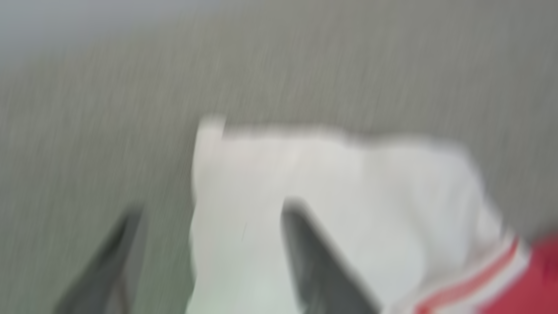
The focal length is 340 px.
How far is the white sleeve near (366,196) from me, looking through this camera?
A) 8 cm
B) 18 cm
B

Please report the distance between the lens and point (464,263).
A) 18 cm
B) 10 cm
A

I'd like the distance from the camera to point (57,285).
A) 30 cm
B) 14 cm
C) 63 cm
B

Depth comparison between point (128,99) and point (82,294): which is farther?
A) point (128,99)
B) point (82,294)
A

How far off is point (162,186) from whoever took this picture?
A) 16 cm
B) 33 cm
A

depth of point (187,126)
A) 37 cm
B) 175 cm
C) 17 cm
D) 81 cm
C

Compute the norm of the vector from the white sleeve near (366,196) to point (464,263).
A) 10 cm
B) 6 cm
B

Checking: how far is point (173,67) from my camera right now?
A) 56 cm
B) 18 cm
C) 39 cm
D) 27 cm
B

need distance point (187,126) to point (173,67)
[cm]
4 cm.

